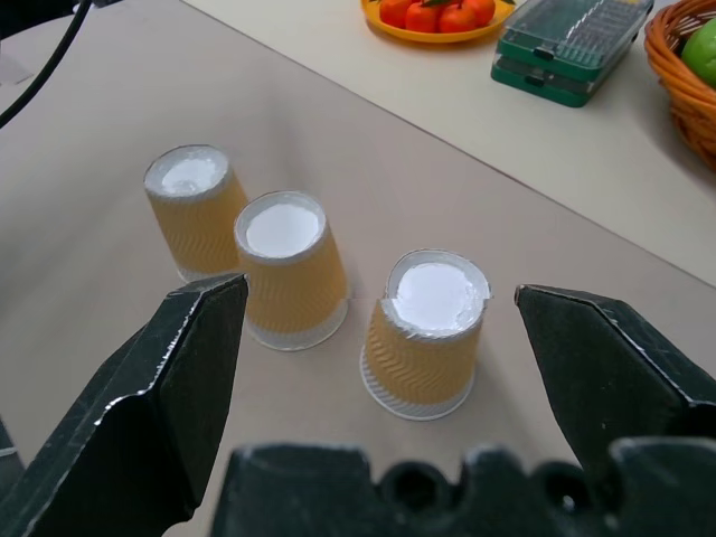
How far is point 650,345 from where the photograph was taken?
6.6 centimetres

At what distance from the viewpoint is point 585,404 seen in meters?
0.077

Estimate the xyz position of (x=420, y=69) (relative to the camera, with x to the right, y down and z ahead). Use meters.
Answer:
(0.076, -0.218, 0.496)

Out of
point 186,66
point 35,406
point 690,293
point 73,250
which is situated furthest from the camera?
point 186,66

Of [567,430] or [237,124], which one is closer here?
[567,430]

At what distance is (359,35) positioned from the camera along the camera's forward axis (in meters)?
0.551

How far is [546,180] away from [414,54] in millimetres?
242

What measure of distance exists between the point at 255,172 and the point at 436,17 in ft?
0.994

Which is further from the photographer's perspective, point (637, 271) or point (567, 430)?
point (637, 271)

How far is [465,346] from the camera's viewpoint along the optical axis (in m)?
0.212

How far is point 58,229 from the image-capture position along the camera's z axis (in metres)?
0.353

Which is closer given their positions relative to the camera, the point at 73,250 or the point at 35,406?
the point at 35,406

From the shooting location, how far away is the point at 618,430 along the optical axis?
6.8cm

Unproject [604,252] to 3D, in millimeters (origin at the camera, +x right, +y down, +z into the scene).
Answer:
(188, -8, 327)

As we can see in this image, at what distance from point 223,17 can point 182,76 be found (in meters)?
0.154

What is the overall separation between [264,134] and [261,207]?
201 millimetres

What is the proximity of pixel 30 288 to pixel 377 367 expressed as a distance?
26.1 centimetres

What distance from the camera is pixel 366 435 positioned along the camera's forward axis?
9.87 inches

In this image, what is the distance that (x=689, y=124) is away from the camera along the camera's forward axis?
375 mm

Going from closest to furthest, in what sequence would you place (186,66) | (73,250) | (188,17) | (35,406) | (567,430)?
(567,430)
(35,406)
(73,250)
(186,66)
(188,17)

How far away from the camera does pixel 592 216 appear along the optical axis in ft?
1.149

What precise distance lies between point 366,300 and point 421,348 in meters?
0.104

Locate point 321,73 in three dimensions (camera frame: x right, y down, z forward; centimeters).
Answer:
(-3.4, -21.5, 49.8)
